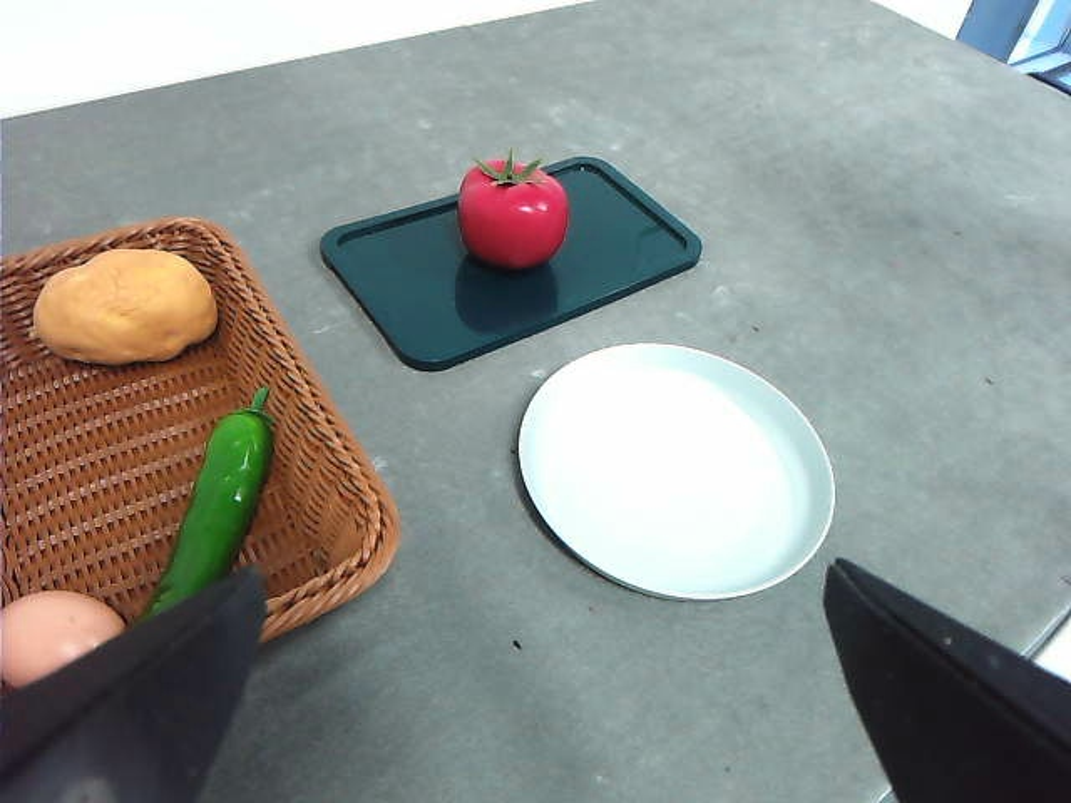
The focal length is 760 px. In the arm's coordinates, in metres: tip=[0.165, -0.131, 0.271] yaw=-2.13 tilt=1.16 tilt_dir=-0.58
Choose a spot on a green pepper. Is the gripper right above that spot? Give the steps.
Green pepper: at (220, 504)
Where the gripper would land: below the image
Gap right in the image ≈ -0.150 m
Gap up in the image ≈ 0.166 m
Image right, in the arm's axes = (cos(yaw), sin(yaw)) = (cos(-2.13), sin(-2.13)) = (-0.531, -0.848)
Image up, in the arm's axes = (-sin(yaw), cos(yaw)) = (0.848, -0.531)
Move = gap right * image right + gap up * image up = -0.150 * (-0.531, -0.848) + 0.166 * (0.848, -0.531) = (0.220, 0.039) m
Target = tip + move = (0.165, -0.131) + (0.220, 0.039) = (0.385, -0.092) m
Distance to move = sqrt(0.220^2 + 0.039^2) = 0.223 m
Lined up (within 0.02 m)? 0.223 >= 0.02, so no
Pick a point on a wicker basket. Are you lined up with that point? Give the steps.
Wicker basket: at (320, 485)
Where the gripper would land: below the image
Gap right in the image ≈ -0.105 m
Gap up in the image ≈ 0.181 m
Image right, in the arm's axes = (cos(yaw), sin(yaw)) = (cos(-2.13), sin(-2.13)) = (-0.531, -0.848)
Image up, in the arm's axes = (-sin(yaw), cos(yaw)) = (0.848, -0.531)
Move = gap right * image right + gap up * image up = -0.105 * (-0.531, -0.848) + 0.181 * (0.848, -0.531) = (0.209, -0.007) m
Target = tip + move = (0.165, -0.131) + (0.209, -0.007) = (0.374, -0.138) m
Distance to move = sqrt(0.209^2 + (-0.007)^2) = 0.209 m
Lined up (within 0.02 m)? 0.209 >= 0.02, so no
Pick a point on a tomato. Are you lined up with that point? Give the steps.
Tomato: at (514, 216)
Where the gripper would land: below the image
Gap right in the image ≈ -0.014 m
Gap up in the image ≈ 0.397 m
Image right, in the arm's axes = (cos(yaw), sin(yaw)) = (cos(-2.13), sin(-2.13)) = (-0.531, -0.848)
Image up, in the arm's axes = (-sin(yaw), cos(yaw)) = (0.848, -0.531)
Move = gap right * image right + gap up * image up = -0.014 * (-0.531, -0.848) + 0.397 * (0.848, -0.531) = (0.344, -0.199) m
Target = tip + move = (0.165, -0.131) + (0.344, -0.199) = (0.509, -0.330) m
Distance to move = sqrt(0.344^2 + (-0.199)^2) = 0.397 m
Lined up (within 0.02 m)? 0.397 >= 0.02, so no
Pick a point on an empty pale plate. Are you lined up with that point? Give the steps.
Empty pale plate: at (673, 470)
Where the gripper would land: below the image
Gap right in the image ≈ 0.090 m
Gap up in the image ≈ 0.235 m
Image right, in the arm's axes = (cos(yaw), sin(yaw)) = (cos(-2.13), sin(-2.13)) = (-0.531, -0.848)
Image up, in the arm's axes = (-sin(yaw), cos(yaw)) = (0.848, -0.531)
Move = gap right * image right + gap up * image up = 0.090 * (-0.531, -0.848) + 0.235 * (0.848, -0.531) = (0.151, -0.201) m
Target = tip + move = (0.165, -0.131) + (0.151, -0.201) = (0.316, -0.332) m
Distance to move = sqrt(0.151^2 + (-0.201)^2) = 0.251 m
Lined up (within 0.02 m)? 0.251 >= 0.02, so no
